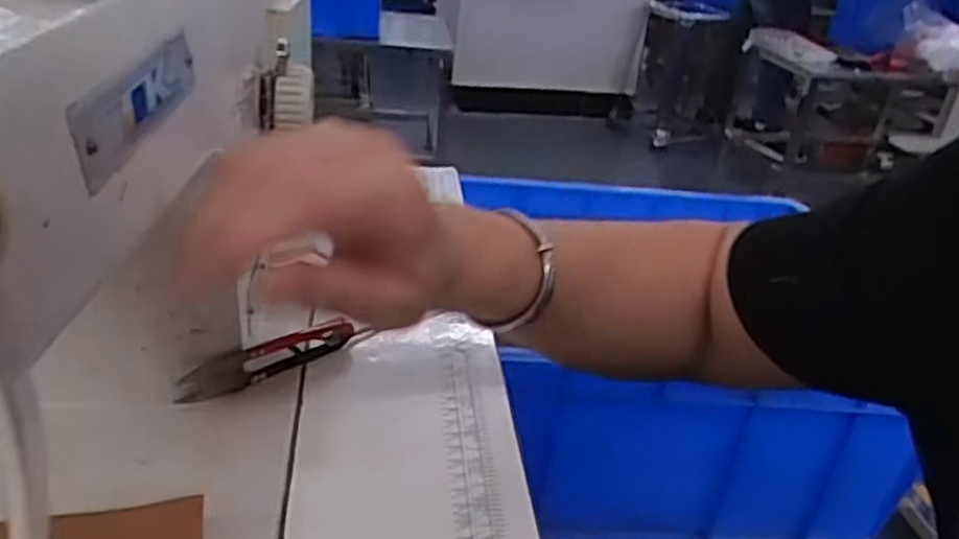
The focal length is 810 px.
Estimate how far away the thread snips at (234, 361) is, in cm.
44.1
